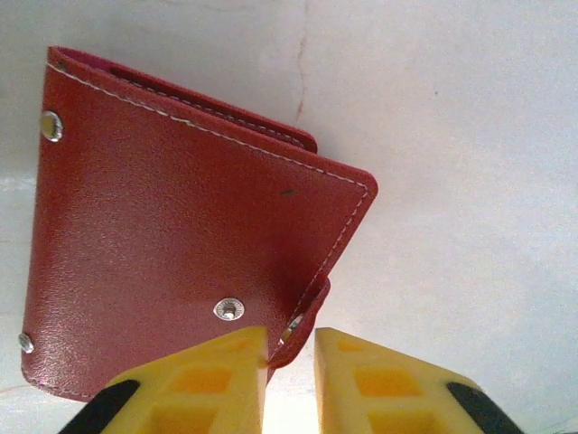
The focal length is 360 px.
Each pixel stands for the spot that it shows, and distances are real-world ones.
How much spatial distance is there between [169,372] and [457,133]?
4.15 inches

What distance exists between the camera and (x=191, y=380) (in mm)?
72

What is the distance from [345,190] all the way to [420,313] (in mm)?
91

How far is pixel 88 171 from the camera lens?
0.275ft

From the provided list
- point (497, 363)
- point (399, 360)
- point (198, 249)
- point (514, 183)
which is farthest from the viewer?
point (497, 363)

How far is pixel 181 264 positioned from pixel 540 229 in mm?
137

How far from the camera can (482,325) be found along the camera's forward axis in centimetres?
16.5

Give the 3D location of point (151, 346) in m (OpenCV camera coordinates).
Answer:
(-0.043, 0.040, 0.110)

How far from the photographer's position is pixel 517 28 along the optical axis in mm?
99

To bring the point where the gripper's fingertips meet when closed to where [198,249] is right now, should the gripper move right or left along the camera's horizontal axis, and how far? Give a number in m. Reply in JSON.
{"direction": "left", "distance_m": 0.025}

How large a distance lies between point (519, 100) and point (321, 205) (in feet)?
0.245

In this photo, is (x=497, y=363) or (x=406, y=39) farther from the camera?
(x=497, y=363)

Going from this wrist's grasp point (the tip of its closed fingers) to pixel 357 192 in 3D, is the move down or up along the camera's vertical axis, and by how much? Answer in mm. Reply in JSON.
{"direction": "up", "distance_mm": 40}

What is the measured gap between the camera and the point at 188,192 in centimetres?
8.7

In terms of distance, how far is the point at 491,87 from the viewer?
4.19 inches

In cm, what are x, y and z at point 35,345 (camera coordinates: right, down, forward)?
(-7.6, 3.9, 10.6)

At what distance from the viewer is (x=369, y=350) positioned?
0.077m

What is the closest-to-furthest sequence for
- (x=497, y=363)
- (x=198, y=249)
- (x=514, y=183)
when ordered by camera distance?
1. (x=198, y=249)
2. (x=514, y=183)
3. (x=497, y=363)

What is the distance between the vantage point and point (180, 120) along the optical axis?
0.081 m

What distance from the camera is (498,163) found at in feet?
0.396

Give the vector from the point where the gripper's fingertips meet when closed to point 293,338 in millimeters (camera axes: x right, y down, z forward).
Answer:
(0, 4, 16)

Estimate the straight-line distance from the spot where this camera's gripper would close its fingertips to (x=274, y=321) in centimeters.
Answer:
1.6

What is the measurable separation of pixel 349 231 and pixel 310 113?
0.035 m

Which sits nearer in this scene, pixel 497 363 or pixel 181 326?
pixel 181 326

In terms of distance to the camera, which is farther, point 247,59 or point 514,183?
point 514,183

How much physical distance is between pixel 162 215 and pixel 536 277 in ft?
0.515

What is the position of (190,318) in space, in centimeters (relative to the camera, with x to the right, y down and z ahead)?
(-2.9, 3.0, 10.5)
